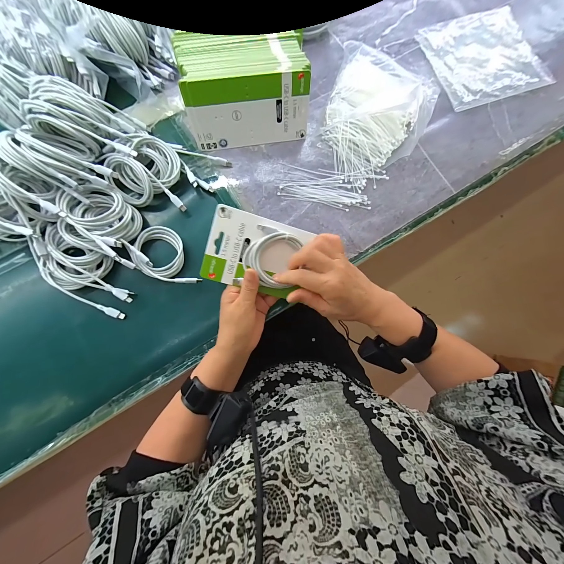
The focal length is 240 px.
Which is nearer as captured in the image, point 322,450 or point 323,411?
point 322,450

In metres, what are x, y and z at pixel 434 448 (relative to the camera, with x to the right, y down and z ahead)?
(0.126, 0.138, 0.198)

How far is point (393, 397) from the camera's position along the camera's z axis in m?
1.05

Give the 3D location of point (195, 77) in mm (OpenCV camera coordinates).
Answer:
(-124, -292, 341)

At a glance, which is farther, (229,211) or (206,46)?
(206,46)

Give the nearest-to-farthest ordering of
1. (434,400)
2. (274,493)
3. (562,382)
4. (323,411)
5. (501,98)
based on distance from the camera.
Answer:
(274,493) → (323,411) → (434,400) → (501,98) → (562,382)

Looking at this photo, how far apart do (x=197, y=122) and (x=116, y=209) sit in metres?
0.19

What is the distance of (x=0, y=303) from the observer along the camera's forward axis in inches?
14.69

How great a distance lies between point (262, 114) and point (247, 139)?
4.8cm

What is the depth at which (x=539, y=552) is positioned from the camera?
14.2 cm

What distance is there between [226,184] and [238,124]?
0.10 meters

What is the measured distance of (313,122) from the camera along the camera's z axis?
0.44 metres

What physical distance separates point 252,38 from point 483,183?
457 mm

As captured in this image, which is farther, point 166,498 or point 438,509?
point 166,498

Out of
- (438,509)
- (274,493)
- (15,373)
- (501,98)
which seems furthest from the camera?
(501,98)

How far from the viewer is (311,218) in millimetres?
412

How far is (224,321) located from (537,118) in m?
0.69

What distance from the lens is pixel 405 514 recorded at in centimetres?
16.1

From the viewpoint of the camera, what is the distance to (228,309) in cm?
31.7

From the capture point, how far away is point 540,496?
6.48 inches

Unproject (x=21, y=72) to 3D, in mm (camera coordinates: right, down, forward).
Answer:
(-375, -302, 345)

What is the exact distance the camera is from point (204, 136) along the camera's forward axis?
40.3 cm

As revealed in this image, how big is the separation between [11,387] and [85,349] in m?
0.13
